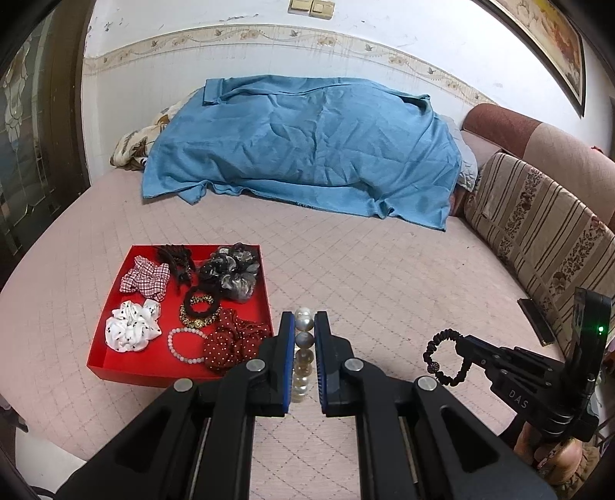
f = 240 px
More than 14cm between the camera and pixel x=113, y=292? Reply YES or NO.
YES.

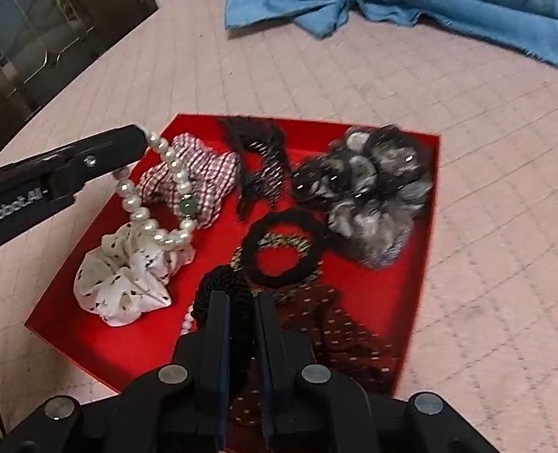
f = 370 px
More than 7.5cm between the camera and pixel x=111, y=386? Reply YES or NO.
YES.

